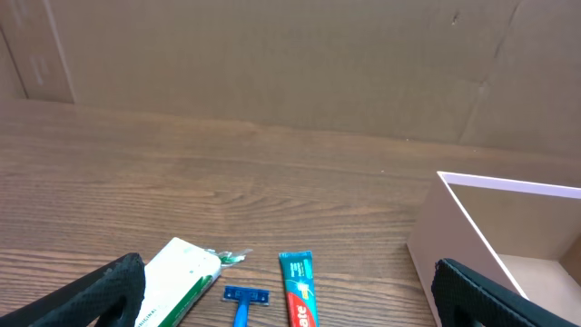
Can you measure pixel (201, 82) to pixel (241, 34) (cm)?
about 12 cm

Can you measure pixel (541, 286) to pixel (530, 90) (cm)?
about 43 cm

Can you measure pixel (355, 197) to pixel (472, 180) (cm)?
about 16 cm

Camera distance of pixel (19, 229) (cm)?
about 31 cm

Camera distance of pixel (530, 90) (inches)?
about 23 in

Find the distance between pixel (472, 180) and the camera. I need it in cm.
about 31 cm

